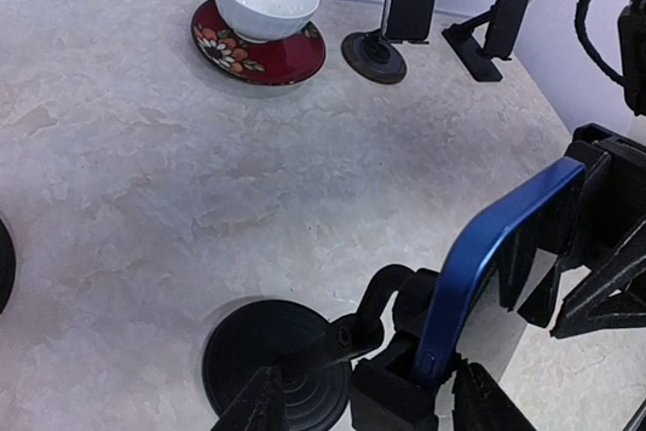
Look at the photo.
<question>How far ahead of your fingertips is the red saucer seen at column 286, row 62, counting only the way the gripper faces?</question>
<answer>That'd be 41.2 cm.</answer>
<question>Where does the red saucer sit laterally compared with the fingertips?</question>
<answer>Probably 8.7 cm left.</answer>
